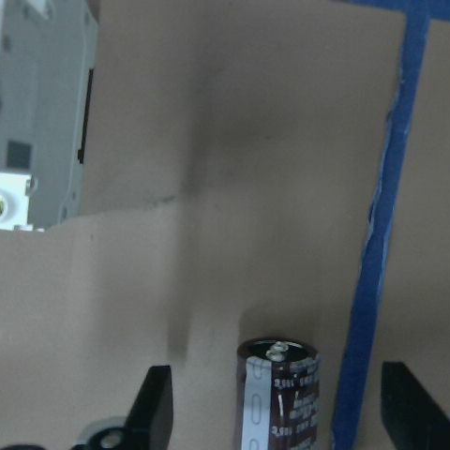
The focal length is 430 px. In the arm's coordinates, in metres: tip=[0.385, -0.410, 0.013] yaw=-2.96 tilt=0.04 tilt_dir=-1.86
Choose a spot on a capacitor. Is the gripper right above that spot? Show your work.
Capacitor: at (278, 369)
Where the gripper would land: (274, 382)
Gap right in the picture ~ 0.000 m
Gap up in the picture ~ 0.011 m
Picture right, in the arm's axes = (cos(yaw), sin(yaw)) = (cos(-2.96), sin(-2.96)) = (-0.984, -0.181)
Picture up, in the arm's axes = (-sin(yaw), cos(yaw)) = (0.181, -0.984)
Move = gap right * picture right + gap up * picture up = 0.000 * (-0.984, -0.181) + 0.011 * (0.181, -0.984) = (0.002, -0.011) m
Target = tip + move = (0.385, -0.410) + (0.002, -0.011) = (0.387, -0.421) m
Distance to move = sqrt(0.002**2 + (-0.011)**2) = 0.011 m
Lined up (within 0.02 m)? 0.011 < 0.02, so yes
